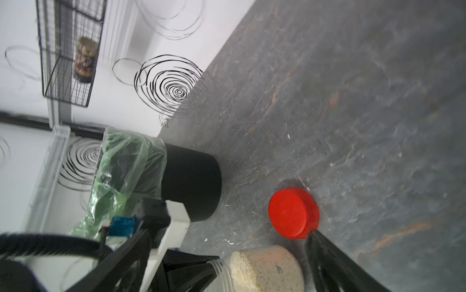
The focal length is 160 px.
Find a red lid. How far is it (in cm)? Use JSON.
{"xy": [293, 210], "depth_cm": 23.6}
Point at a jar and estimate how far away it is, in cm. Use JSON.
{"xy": [264, 269], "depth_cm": 21.2}
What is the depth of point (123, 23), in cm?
48.6
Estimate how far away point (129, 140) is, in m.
0.281
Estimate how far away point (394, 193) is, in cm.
18.3
